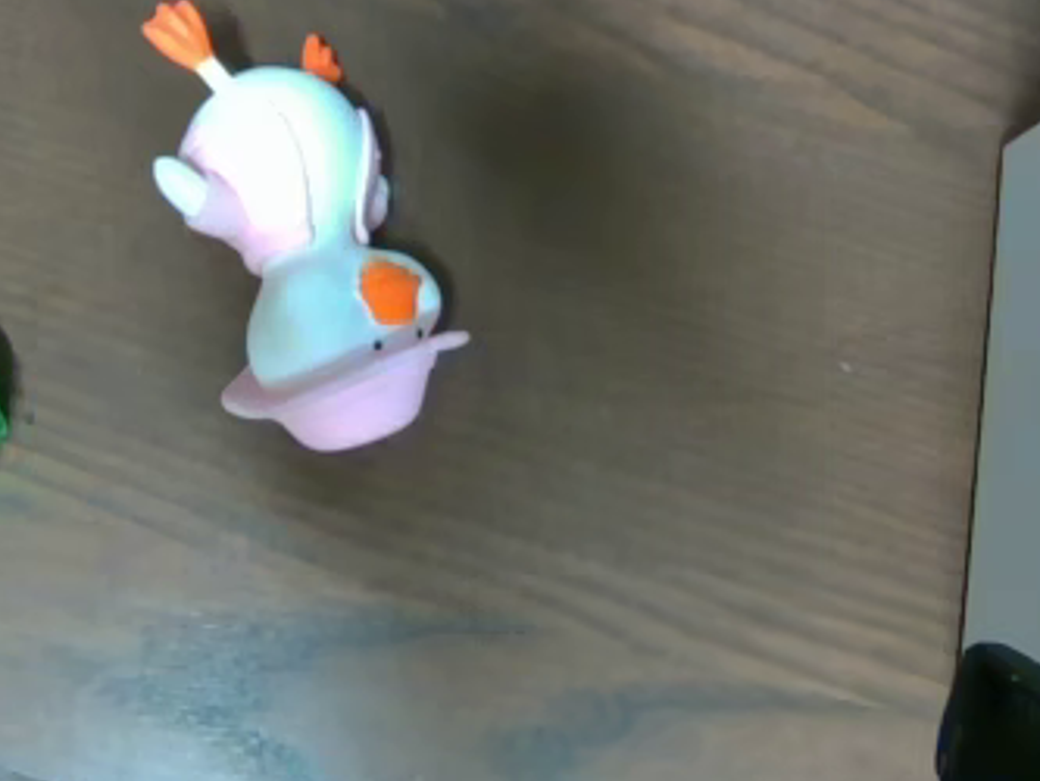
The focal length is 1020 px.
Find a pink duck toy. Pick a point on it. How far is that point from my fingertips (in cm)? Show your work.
Where the fingertips would meet: pixel (434, 698), depth ≈ 9.5 cm
Pink duck toy: pixel (273, 182), depth ≈ 26.1 cm
Ahead = object depth − fingertip depth = 26.1 − 9.5 = 16.6 cm
Right of the fingertips ≈ -4.3 cm
Down from the fingertips ≈ -7.4 cm
Total distance = √(ahead² + right² + down²) = √(16.6² + (-4.3)² + (-7.4)²) = 18.7 cm
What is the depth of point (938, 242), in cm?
32.9
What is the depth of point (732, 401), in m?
0.310
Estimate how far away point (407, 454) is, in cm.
29.7
